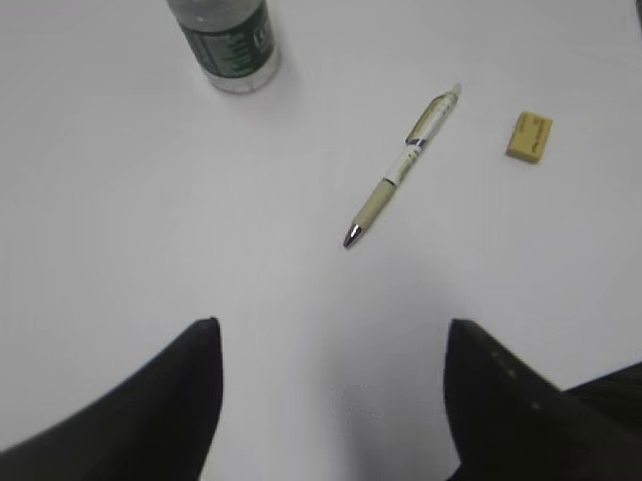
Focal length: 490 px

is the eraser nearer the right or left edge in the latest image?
right
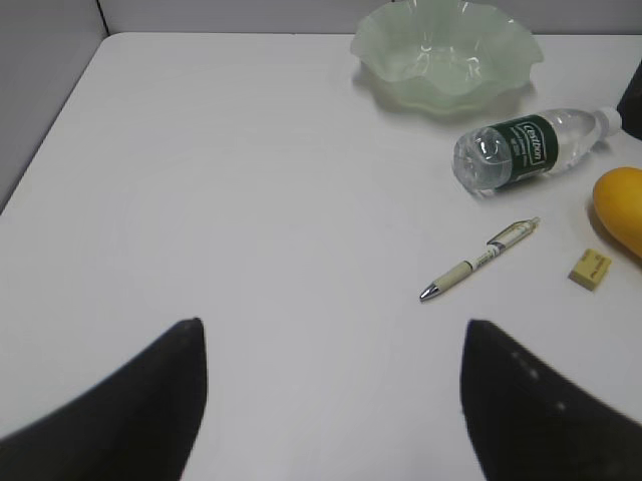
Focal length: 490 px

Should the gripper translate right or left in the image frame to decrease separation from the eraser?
right
